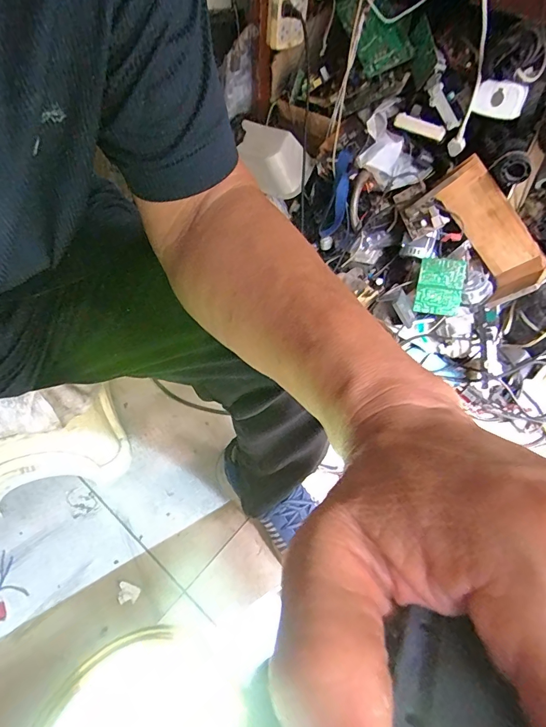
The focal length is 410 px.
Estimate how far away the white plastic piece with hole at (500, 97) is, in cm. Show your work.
Edge pixels: (473, 100), (525, 100)
True size ≈ 9.7 cm
Apparent size = 525 - 473 = 52 px
Depth = focal length × true size / apparent size = 410 × 9.7 / 52 = 76.5 cm
